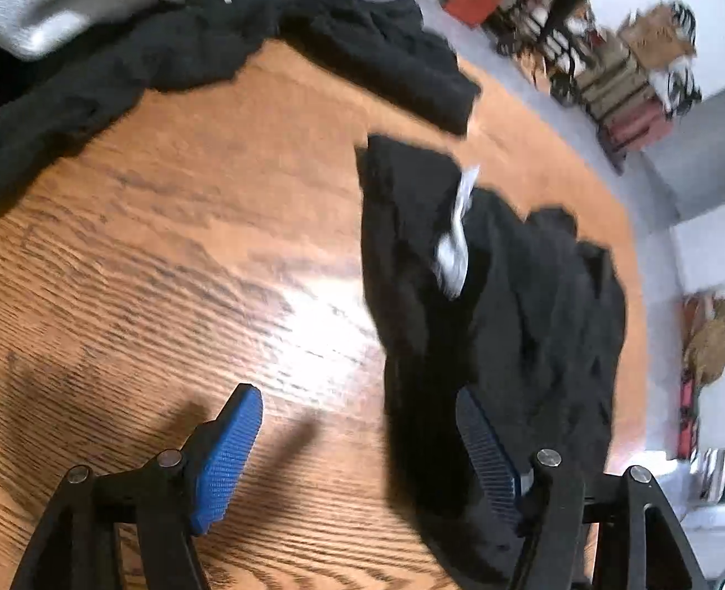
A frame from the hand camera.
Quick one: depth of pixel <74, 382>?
Approx. 0.121 meters.

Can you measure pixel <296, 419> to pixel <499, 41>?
Approx. 2.099 meters.

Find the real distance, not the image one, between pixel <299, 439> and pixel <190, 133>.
Approx. 0.199 meters.

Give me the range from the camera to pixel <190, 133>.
Approx. 0.180 meters.

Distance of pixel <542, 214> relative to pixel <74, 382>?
Approx. 0.421 meters.

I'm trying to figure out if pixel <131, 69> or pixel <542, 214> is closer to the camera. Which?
Pixel <131, 69>.

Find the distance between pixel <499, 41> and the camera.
Approx. 1.393 meters.

